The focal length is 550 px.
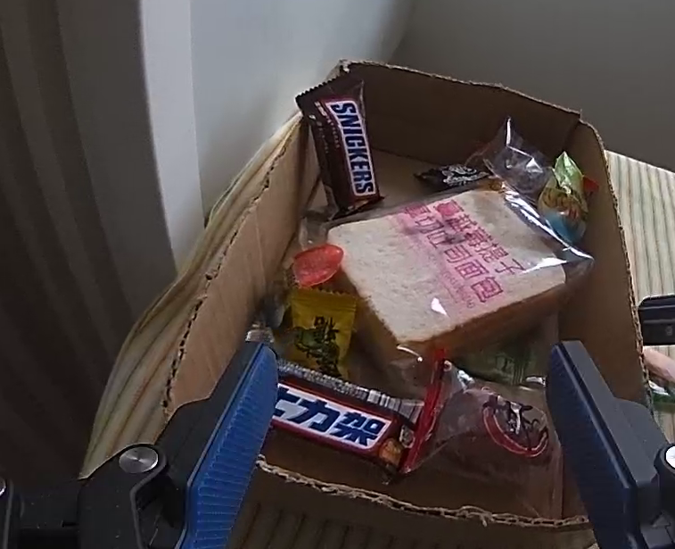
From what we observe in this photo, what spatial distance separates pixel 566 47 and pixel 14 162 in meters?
0.742

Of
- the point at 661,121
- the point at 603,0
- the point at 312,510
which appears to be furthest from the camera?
the point at 661,121

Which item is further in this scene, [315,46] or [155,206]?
[315,46]

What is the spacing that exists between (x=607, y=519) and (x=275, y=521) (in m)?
0.159

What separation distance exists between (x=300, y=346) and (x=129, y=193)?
0.320 ft

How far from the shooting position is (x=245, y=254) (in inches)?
9.08

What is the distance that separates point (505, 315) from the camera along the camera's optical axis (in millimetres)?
238

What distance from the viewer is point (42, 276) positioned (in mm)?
317

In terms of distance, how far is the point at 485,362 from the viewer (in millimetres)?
249

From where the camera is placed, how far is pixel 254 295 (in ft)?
0.833

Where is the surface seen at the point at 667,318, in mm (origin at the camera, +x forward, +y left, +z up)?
(215, -147, -23)

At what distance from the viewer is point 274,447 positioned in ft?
0.722

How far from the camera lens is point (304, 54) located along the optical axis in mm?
364

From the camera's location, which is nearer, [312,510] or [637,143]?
[312,510]

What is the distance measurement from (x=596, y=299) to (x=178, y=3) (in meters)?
0.224

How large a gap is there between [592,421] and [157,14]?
17.5cm

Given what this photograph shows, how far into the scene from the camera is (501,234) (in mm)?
263

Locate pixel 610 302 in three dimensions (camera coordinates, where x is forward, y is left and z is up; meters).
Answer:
(0.231, -0.124, -0.015)

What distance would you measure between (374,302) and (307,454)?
0.233ft

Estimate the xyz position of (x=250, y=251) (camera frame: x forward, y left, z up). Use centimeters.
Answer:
(23.5, 3.8, 1.0)

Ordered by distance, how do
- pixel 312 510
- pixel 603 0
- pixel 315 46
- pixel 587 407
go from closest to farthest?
pixel 587 407, pixel 312 510, pixel 315 46, pixel 603 0

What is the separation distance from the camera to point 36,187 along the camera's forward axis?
0.825ft
